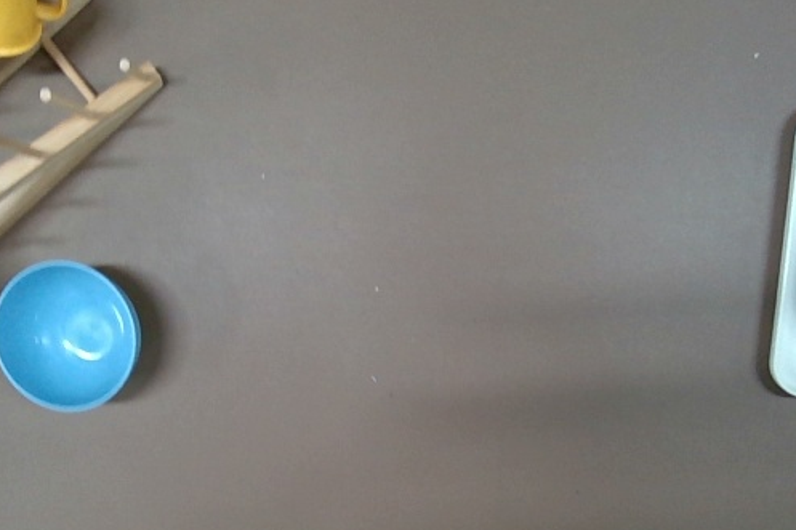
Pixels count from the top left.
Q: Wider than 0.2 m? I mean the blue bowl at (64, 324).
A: no
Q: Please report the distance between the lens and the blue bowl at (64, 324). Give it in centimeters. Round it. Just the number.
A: 59
